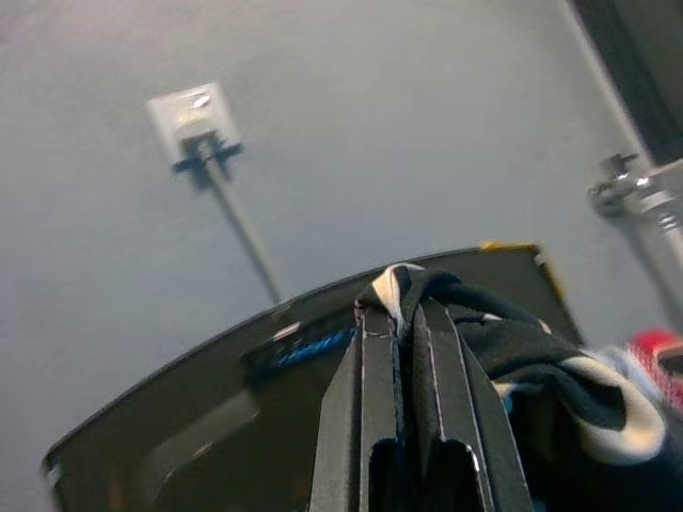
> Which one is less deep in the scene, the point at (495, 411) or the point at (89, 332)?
point at (495, 411)
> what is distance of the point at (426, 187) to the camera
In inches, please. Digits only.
23.0
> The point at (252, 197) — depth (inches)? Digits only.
20.4
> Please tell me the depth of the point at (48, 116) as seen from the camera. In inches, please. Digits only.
18.8
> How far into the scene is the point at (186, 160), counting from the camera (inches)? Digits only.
19.9
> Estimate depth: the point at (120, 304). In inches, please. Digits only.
18.4
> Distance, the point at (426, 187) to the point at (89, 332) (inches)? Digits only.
17.3
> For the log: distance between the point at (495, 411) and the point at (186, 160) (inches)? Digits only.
19.8
